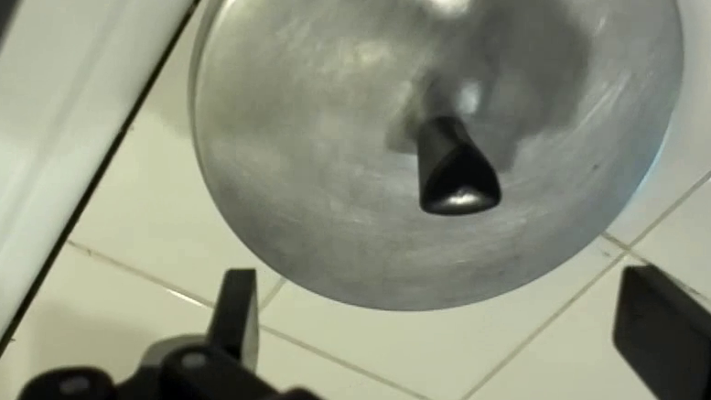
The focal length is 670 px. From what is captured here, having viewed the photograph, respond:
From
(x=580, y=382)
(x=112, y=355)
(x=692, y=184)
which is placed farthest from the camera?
(x=580, y=382)

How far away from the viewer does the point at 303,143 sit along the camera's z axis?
0.24m

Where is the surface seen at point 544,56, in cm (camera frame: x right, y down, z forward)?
(6.2, -4.7, 22.6)

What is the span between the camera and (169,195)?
0.25m

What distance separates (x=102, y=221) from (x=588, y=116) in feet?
0.60

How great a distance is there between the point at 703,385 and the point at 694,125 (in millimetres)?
150

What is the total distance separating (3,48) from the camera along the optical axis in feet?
0.71

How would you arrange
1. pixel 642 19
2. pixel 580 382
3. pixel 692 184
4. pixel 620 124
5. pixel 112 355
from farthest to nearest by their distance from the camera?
pixel 580 382, pixel 112 355, pixel 692 184, pixel 620 124, pixel 642 19

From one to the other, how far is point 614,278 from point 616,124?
8.0cm

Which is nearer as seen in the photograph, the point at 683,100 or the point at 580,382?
the point at 683,100

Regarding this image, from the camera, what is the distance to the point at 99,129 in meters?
0.23

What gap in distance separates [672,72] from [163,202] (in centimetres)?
18.8

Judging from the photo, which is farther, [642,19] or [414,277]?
[414,277]

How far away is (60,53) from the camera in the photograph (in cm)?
21.9

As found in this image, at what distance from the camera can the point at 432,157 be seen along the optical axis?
21.9 centimetres

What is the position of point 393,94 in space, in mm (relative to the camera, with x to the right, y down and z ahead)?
(13, -37, 236)

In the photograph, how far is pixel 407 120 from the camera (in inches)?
9.51

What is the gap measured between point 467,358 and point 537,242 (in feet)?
0.24

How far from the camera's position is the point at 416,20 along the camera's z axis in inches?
8.72

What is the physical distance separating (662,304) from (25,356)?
0.861ft

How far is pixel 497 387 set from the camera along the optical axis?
12.93 inches

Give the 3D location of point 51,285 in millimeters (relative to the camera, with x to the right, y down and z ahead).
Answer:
(-126, 35, 271)

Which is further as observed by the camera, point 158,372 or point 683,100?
point 683,100
